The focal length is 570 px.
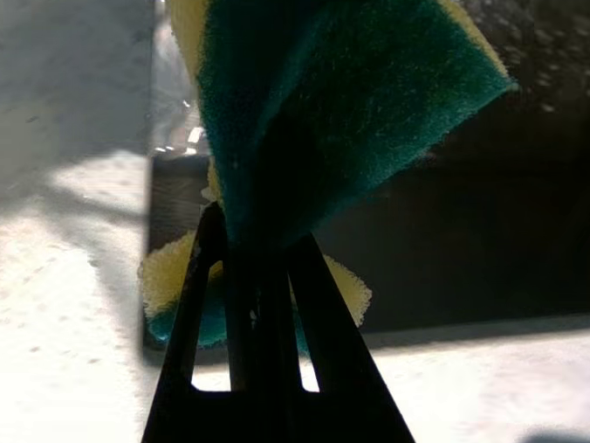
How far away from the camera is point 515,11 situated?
47.5cm

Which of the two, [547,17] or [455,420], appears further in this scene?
[547,17]

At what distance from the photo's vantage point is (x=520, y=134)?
52.6 cm

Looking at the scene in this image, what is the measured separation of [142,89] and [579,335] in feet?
0.893

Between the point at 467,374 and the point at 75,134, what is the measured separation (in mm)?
236

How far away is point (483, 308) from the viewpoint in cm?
33.7

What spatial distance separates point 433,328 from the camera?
0.308 m

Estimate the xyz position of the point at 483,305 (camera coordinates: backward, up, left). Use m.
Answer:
(-0.339, -0.047, -0.103)

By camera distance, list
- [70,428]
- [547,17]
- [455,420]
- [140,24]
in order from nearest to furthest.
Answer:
[140,24] < [70,428] < [455,420] < [547,17]

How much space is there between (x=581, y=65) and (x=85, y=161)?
0.464 metres

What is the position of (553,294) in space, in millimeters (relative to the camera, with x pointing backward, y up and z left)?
(-364, -43, -150)

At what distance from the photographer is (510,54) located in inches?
19.29

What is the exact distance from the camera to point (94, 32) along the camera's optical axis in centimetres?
17.1

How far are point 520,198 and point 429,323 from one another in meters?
0.220

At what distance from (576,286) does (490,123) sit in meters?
0.182

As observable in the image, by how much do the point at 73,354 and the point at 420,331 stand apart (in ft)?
0.570

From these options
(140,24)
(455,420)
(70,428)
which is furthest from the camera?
(455,420)

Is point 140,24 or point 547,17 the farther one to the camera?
point 547,17

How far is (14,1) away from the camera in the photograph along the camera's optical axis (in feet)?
0.521

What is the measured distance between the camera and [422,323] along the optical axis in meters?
0.310

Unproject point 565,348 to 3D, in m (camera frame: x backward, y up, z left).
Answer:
(-0.335, -0.069, -0.144)

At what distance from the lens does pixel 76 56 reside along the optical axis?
17.2 cm

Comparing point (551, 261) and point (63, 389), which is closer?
point (63, 389)
